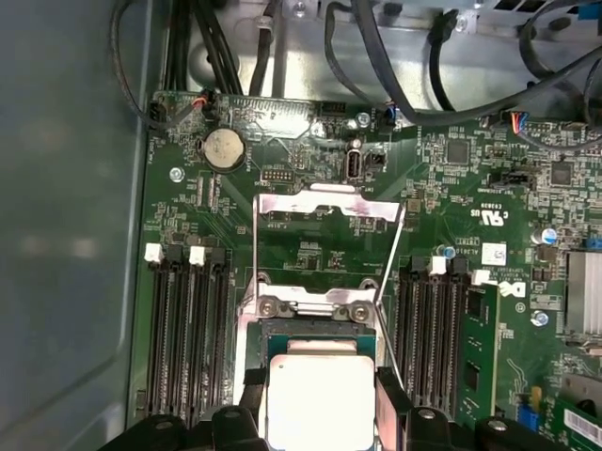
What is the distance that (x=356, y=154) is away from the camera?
18.2 centimetres

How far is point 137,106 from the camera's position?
0.545ft

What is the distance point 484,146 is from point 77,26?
0.632 feet

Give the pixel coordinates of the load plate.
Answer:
(324, 204)

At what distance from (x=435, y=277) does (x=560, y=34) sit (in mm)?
167

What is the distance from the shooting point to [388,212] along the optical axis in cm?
15.3

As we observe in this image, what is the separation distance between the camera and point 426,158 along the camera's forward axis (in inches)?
7.77

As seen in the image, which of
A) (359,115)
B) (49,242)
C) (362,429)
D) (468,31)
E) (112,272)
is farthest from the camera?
(468,31)

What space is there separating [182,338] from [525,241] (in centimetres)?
18.6

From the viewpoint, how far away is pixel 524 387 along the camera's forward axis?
0.195 m

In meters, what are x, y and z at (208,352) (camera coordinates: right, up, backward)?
(-0.045, -0.062, -0.187)

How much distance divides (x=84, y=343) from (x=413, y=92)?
0.205 m

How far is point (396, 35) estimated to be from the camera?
213 millimetres

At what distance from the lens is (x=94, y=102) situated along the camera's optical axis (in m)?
0.145

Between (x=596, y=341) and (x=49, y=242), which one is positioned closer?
(x=49, y=242)

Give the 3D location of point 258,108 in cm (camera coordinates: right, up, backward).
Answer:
(-2.1, 6.3, -19.5)

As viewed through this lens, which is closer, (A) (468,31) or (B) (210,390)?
(B) (210,390)

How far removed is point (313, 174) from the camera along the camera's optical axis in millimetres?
194
